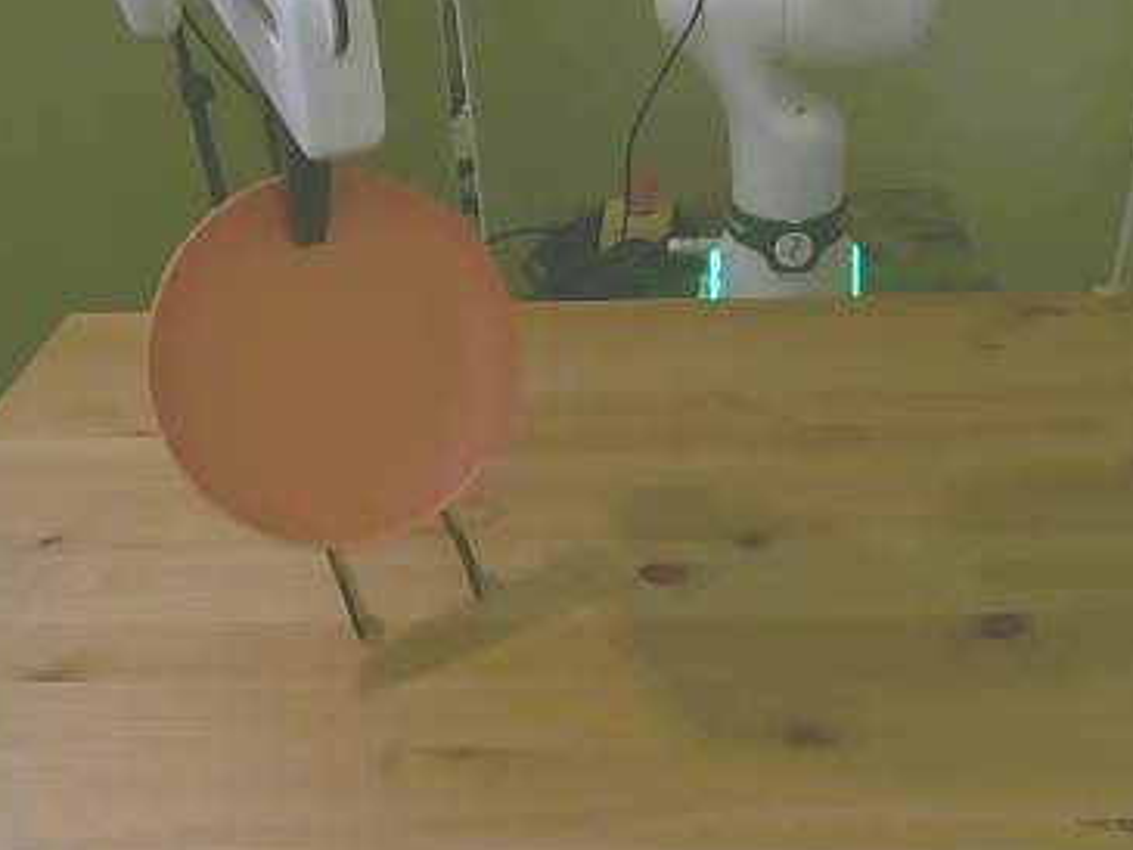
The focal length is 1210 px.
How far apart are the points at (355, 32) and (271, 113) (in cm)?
11.4
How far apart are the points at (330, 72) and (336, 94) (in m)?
0.009
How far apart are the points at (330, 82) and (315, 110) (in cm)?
1.3
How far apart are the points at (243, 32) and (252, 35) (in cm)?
1.9
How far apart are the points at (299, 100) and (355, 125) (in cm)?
2.5
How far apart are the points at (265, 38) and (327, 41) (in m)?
0.051
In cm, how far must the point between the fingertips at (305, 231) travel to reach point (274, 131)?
6.8
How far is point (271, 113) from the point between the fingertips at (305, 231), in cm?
7.7
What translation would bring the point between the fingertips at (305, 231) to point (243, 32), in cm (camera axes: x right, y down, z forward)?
-0.6, -7.8, -8.7
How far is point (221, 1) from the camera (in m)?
0.575
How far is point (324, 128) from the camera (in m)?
0.494
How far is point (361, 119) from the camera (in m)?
0.499
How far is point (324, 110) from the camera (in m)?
0.489
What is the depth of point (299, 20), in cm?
46.8
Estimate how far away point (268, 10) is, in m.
0.504
